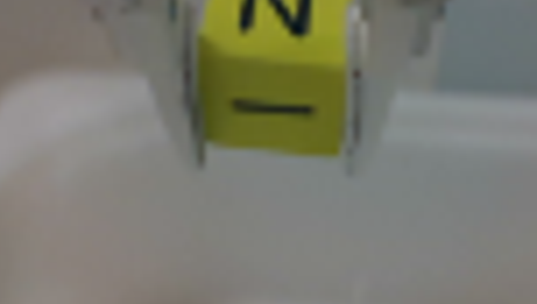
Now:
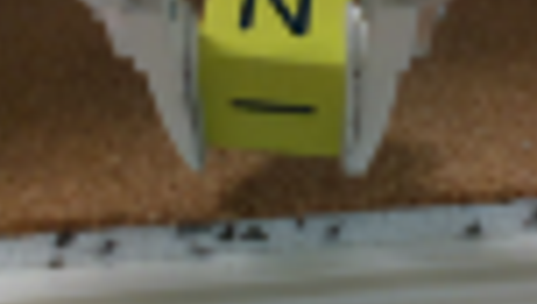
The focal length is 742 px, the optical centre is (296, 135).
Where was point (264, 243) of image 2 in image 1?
out of view
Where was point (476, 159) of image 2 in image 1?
out of view
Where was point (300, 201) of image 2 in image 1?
out of view
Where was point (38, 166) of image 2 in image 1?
out of view
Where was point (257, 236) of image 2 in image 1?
out of view
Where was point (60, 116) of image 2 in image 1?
out of view
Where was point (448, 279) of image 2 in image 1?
out of view
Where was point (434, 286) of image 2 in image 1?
out of view
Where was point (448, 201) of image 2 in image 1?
out of view
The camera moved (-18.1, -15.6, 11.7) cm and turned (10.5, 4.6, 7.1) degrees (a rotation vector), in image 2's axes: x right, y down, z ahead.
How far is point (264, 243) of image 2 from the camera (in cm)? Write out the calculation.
Same point in image 1: out of view, so can't triangulate
Depth ~ 18.9 cm
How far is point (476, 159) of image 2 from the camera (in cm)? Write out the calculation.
Same point in image 1: out of view, so can't triangulate
Depth ~ 21.0 cm
